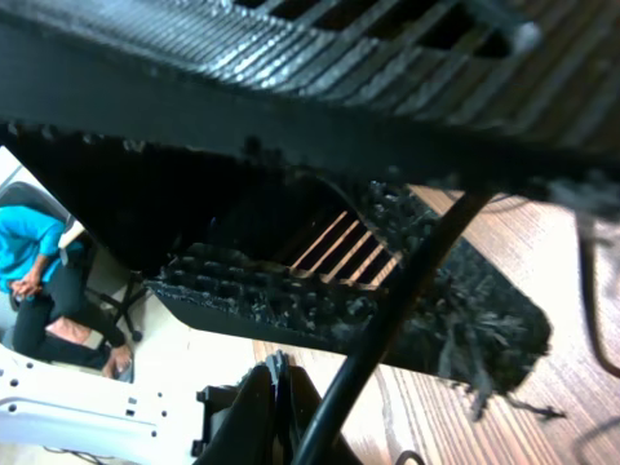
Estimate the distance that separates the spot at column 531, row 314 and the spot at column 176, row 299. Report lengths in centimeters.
The vector from the spot at column 531, row 314 to the spot at column 176, row 299 has a length of 7.7 cm.
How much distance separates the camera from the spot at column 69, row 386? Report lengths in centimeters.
Seen from the camera, the spot at column 69, row 386 lies at a depth of 32.8 cm.
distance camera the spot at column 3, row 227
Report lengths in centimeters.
The camera is separated from the spot at column 3, row 227 by 216.8 cm.
